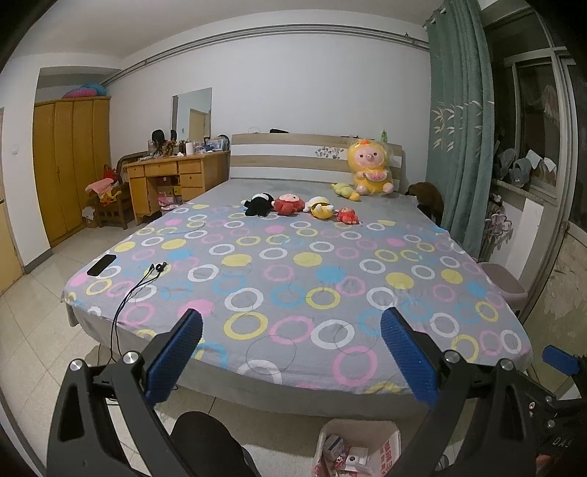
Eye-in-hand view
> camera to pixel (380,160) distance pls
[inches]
68.9 inches.
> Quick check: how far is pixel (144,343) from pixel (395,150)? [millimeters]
Around 2348 millimeters, point to point.
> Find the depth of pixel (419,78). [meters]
Roughly 1.518 meters.
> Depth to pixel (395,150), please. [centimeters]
Close to 190.5 centimeters.
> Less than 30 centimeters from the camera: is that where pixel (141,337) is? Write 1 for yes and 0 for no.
0
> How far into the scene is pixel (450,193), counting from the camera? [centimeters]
136.8 centimeters or so.
